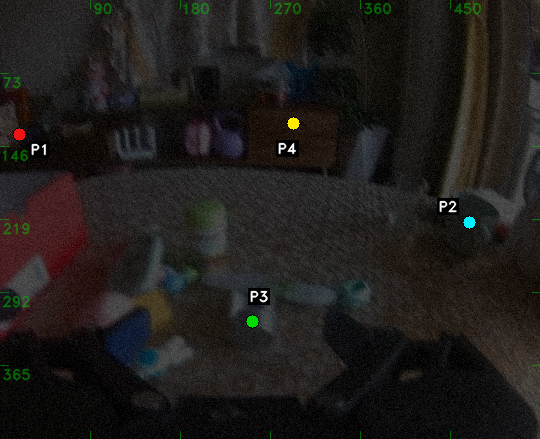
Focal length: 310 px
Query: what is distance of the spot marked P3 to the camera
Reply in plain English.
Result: The spot marked P3 appears at a camera distance of 9.1 in.
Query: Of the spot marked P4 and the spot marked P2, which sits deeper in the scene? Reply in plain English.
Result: Between the spot marked P2 and the spot marked P4, the one that lies farther from the camera is the spot marked P4.
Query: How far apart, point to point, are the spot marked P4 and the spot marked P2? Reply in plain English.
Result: A straight line from the spot marked P4 to the spot marked P2 would be 49.4 in long.
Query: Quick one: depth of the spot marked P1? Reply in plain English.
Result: The spot marked P1 appears at a camera distance of 60.4 in.
